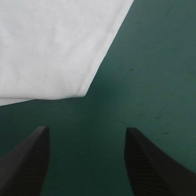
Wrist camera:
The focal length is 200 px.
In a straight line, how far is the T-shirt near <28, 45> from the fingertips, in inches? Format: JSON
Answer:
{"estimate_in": 6.4}
